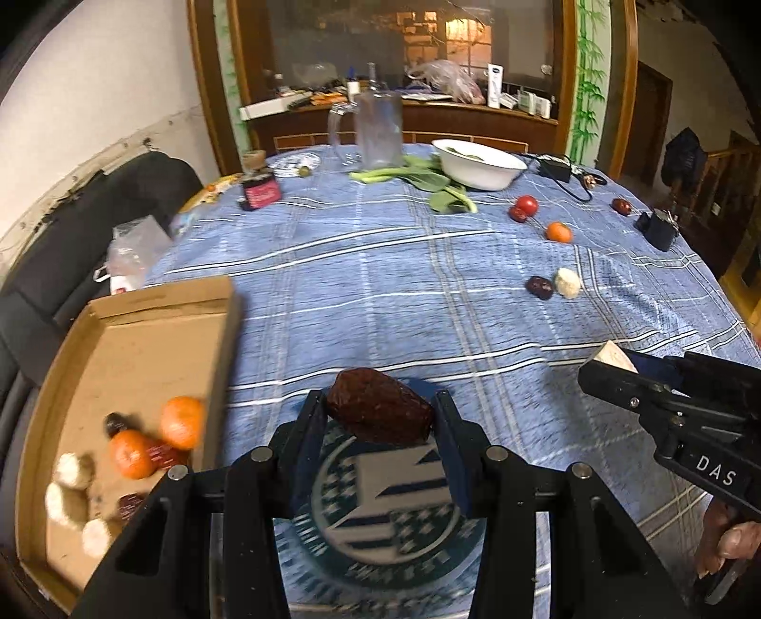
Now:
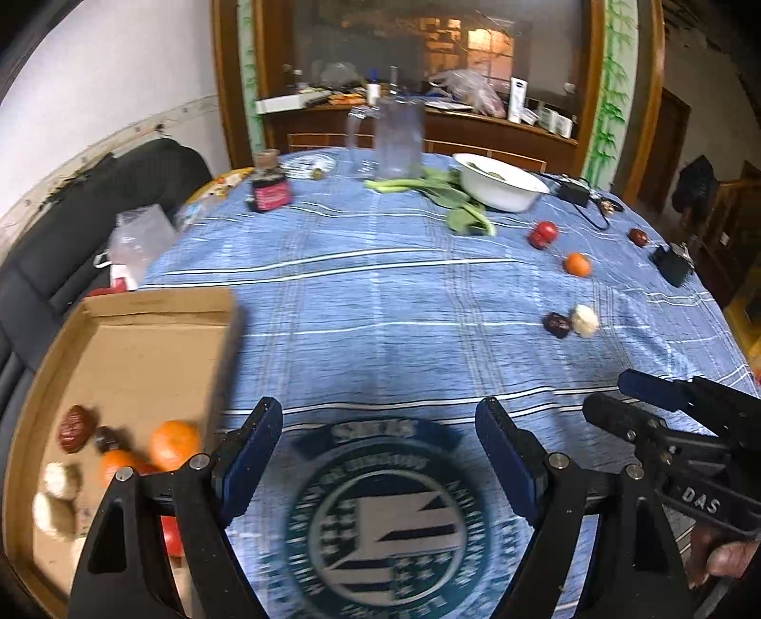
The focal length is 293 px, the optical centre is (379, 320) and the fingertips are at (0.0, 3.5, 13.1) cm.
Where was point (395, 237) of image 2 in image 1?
[380, 220]
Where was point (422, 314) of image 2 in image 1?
[408, 286]
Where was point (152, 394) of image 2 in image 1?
[160, 380]
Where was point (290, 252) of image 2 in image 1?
[282, 241]
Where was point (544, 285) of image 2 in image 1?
[525, 253]
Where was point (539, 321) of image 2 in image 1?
[522, 285]
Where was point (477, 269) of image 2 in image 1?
[458, 241]
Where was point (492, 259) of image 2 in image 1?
[472, 231]
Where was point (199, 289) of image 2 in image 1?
[199, 282]
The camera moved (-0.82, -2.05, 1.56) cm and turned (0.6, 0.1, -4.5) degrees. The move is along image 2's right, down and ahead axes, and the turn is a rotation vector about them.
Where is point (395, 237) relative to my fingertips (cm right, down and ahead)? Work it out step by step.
In image 1: (380, 220)
Lens distortion: too large to triangulate
Depth ≈ 28.9 cm
Right of the camera ≈ 1.7 cm
Down from the camera ≈ -8.5 cm
Offset = (right, down, depth) - fingertips = (1.7, -8.5, 28.9) - (0.0, 3.5, 13.1) = (1.7, -12.0, 15.8) cm
Between the fingers? no
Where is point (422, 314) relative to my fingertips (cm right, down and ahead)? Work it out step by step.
In image 1: (408, 286)
Lens distortion: small
Without the rotation = (408, 286) rotated by (-0.6, -0.1, 4.5) degrees = (410, 291)
Parallax in y = 291 - 314 = -23 px
Pixels from centre = 291 - 320 = -29 px
Depth = (focal length · move down - pixels from centre · move ahead) / parallax = (293 · (-2.05) - (-29) · 1.56) / (-23) = (-600.65 - (-45.24)) / (-23) = -555.41 / (-23) = 24.1 cm
Right of the camera = (x - centre x) · depth / focal length = (422 - 379) · 24.1 / 293 = 3.5 cm
Down from the camera = (y - centre y) · depth / focal length = (314 - 320) · 24.1 / 293 = -0.5 cm
Offset = (right, down, depth) - fingertips = (3.5, -0.5, 24.1) - (0.0, 3.5, 13.1) = (3.5, -4.0, 11.0) cm
Between the fingers? no
